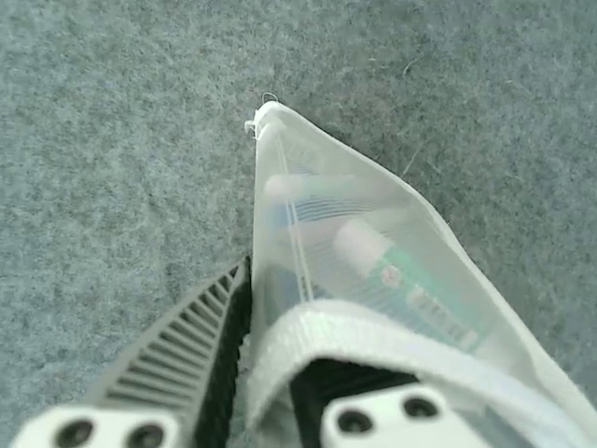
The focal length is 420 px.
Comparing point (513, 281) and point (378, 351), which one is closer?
point (378, 351)

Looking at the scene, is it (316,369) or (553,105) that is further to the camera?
(553,105)

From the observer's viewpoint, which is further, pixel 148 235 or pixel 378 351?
pixel 148 235

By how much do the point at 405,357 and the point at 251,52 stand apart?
0.736 ft

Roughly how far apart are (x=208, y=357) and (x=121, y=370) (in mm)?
17

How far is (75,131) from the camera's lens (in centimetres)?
24.1

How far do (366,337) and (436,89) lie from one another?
252 millimetres

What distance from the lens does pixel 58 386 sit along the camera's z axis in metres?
0.255

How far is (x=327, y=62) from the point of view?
10.77 inches

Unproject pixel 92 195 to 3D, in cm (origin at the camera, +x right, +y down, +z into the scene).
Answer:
(-12.0, -1.7, 24.7)

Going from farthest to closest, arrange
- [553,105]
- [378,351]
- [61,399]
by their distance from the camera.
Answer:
[553,105] > [61,399] > [378,351]

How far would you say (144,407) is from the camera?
0.257ft

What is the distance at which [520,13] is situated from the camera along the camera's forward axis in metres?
0.307

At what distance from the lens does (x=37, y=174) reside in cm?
23.9

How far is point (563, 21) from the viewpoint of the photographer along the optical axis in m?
0.318

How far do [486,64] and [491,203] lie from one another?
0.100m

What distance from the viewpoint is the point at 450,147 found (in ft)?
1.000

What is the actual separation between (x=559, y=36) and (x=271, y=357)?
346 millimetres

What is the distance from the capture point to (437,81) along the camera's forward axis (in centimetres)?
29.6

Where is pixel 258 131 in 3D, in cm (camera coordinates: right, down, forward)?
(-2.4, -5.9, 26.3)

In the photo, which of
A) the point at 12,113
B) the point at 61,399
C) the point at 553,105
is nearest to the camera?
the point at 12,113

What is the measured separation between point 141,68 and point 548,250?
327 millimetres

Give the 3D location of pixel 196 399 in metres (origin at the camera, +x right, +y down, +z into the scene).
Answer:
(-0.019, 0.033, 0.081)
